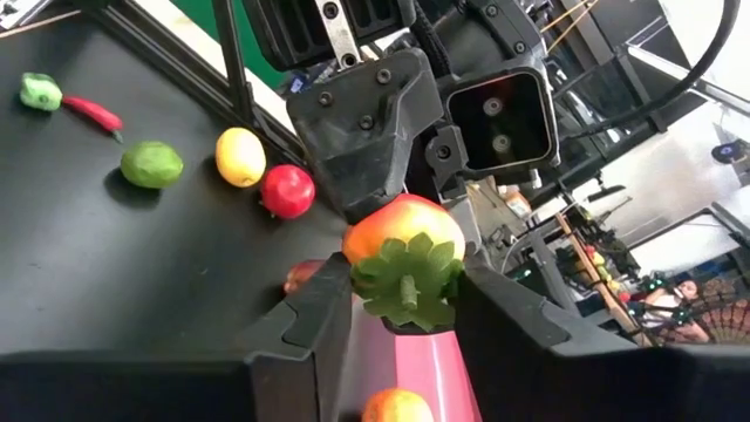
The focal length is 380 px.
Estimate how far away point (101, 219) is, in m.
0.325
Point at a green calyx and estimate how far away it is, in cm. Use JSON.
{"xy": [404, 280], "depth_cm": 9.3}
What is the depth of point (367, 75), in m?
0.143
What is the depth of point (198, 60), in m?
0.542
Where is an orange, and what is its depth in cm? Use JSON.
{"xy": [400, 399], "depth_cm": 38.5}
